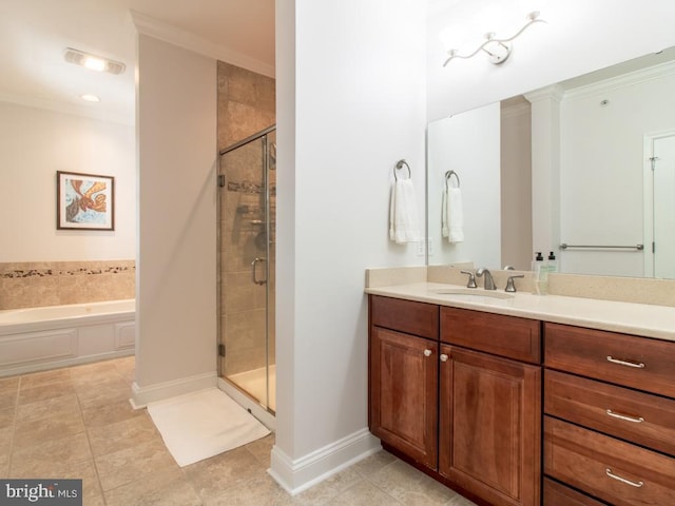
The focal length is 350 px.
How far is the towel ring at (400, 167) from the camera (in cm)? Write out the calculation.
Edges: (397, 161), (410, 178)
Real size ~ 12.9 cm
Apparent size = sqrt((410 - 397)**2 + (178 - 161)**2) = 21 px
Depth = focal length * real size / apparent size = 350 * 12.9 / 21 = 215.0 cm
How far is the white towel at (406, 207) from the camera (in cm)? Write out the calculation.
Edges: (404, 178), (404, 244)
Real size ~ 36.4 cm
Apparent size = 244 - 178 = 66 px
Depth = focal length * real size / apparent size = 350 * 36.4 / 66 = 193.0 cm
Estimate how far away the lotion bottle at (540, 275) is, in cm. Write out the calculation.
Edges: (538, 251), (541, 294)
Real size ~ 21.2 cm
Apparent size = sqrt((541 - 538)**2 + (294 - 251)**2) = 43 px
Depth = focal length * real size / apparent size = 350 * 21.2 / 43 = 172.6 cm
